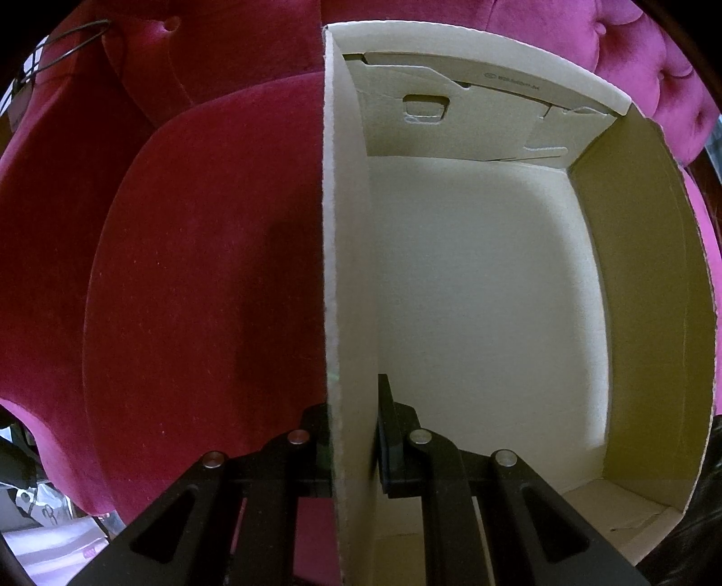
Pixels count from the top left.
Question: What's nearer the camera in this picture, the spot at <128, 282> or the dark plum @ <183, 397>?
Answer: dark plum not found

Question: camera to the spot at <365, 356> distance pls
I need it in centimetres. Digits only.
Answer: 8.2

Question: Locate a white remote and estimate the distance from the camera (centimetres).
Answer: not in the image

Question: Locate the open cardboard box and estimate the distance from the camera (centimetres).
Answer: <348, 271>, 7.1 centimeters

